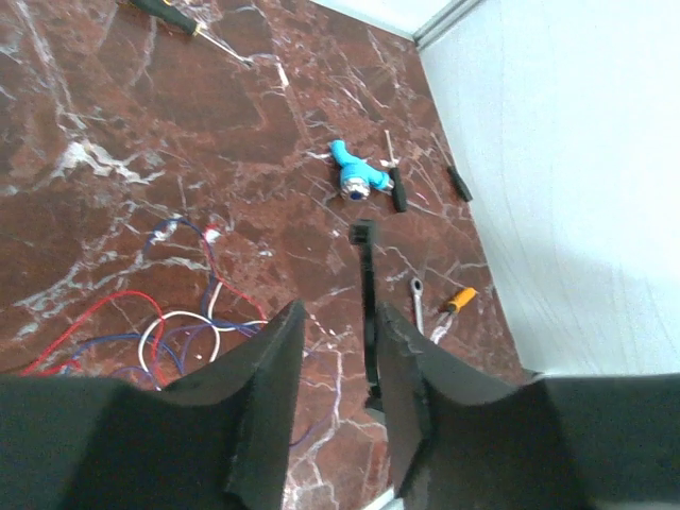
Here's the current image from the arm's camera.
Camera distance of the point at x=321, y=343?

47.8cm

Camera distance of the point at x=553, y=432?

3.3cm

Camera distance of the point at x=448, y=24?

82.6cm

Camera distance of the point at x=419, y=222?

66.5cm

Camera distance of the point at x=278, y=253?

47.7cm

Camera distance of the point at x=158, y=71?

44.2cm

